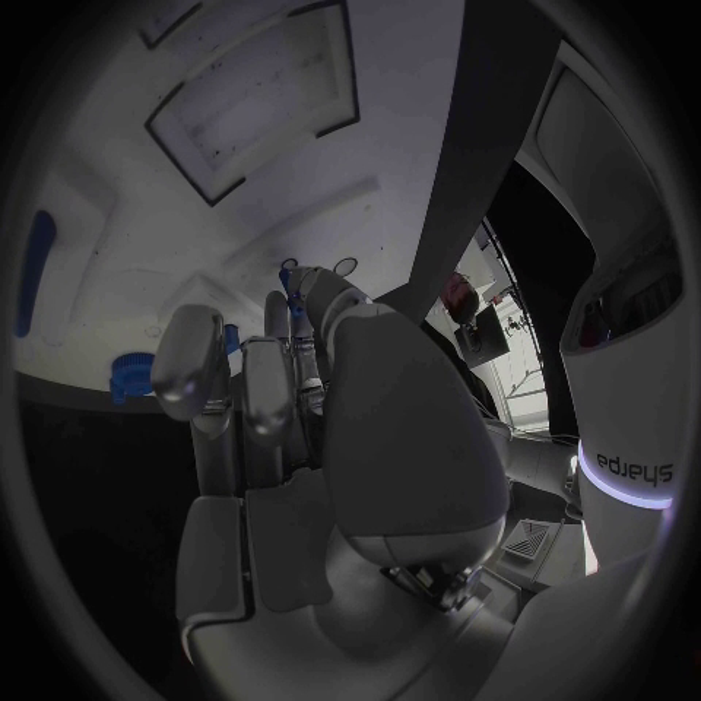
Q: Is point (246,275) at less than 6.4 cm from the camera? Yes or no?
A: no
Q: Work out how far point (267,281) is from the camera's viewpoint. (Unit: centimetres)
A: 14
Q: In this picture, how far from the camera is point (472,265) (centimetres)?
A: 143
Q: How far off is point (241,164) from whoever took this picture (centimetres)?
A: 6
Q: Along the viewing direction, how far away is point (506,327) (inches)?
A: 108
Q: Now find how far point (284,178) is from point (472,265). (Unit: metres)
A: 1.83
